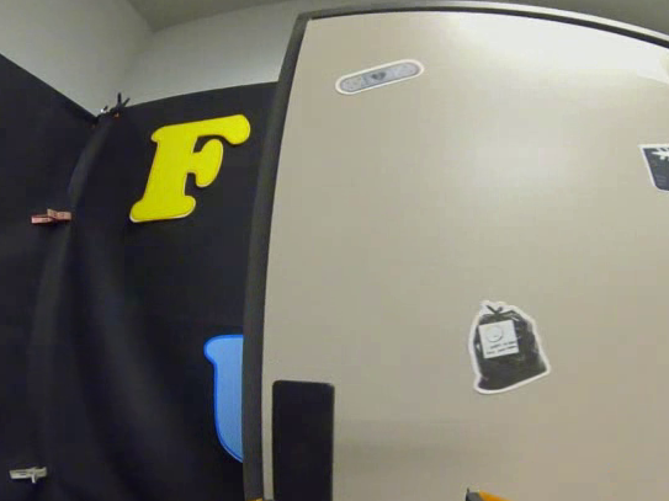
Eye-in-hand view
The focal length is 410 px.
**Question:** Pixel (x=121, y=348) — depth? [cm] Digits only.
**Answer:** 70.3

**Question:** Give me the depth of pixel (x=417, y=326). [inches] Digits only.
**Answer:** 8.0

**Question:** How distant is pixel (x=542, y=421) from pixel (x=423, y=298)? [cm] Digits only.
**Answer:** 10.1

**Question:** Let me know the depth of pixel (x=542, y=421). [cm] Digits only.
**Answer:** 16.8

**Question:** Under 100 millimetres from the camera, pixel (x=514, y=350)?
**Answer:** No.

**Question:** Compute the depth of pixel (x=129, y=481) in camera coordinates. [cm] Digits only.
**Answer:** 60.0

